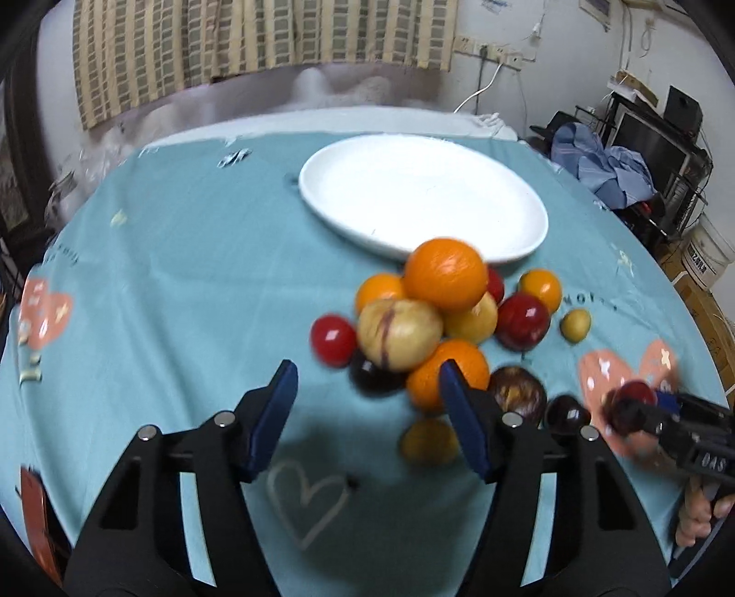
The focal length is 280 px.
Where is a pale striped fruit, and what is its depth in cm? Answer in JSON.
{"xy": [399, 332], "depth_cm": 11.8}
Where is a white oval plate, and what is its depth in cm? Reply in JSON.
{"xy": [413, 192], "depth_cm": 29.3}
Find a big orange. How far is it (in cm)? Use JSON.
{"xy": [445, 273], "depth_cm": 13.3}
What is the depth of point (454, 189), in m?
0.304
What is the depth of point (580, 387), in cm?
15.1
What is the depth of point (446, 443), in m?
0.119
